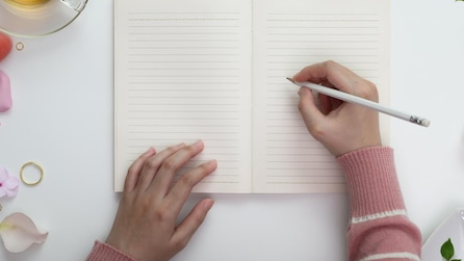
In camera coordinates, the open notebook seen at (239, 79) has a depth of 92 cm.
